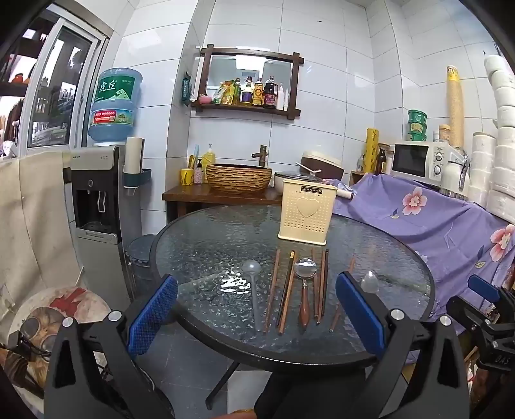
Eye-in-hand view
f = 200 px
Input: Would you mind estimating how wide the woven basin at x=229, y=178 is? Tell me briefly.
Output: 14.6 centimetres
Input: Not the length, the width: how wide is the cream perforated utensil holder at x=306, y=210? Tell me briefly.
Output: My estimate is 13.0 centimetres.
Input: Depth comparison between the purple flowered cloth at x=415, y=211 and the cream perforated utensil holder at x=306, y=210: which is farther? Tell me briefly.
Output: The purple flowered cloth is further.
